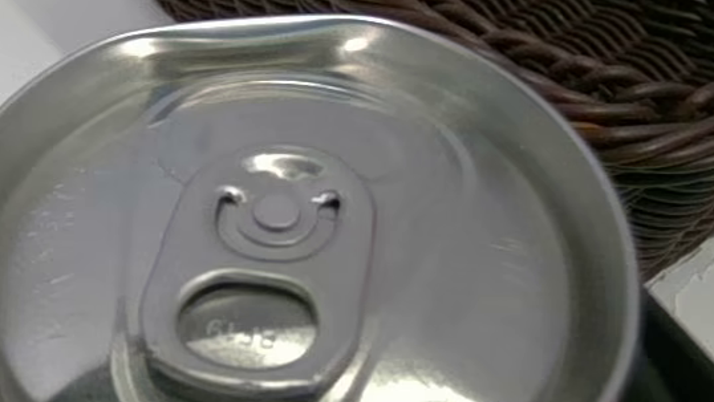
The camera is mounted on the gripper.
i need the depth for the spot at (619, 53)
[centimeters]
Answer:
33.9 cm
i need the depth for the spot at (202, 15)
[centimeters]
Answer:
31.8 cm
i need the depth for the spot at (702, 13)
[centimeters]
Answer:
33.6 cm
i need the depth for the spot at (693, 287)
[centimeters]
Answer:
27.6 cm
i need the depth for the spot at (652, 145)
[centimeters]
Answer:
16.2 cm
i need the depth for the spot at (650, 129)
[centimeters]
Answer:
16.3 cm
